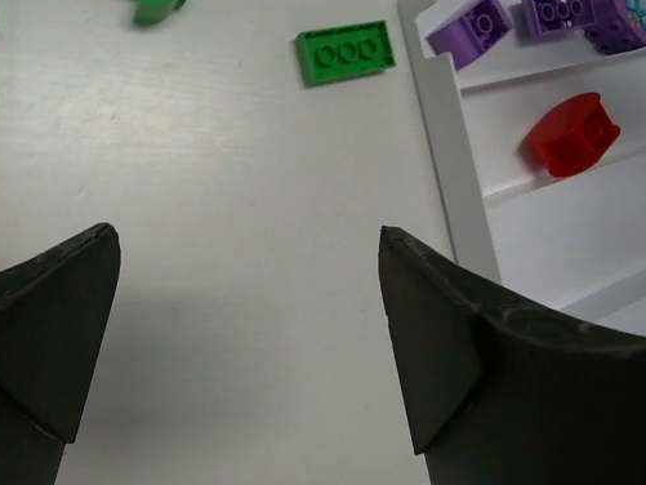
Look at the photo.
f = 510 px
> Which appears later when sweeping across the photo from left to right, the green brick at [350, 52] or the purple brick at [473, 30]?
The purple brick
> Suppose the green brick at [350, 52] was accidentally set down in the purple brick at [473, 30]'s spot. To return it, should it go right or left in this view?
Left
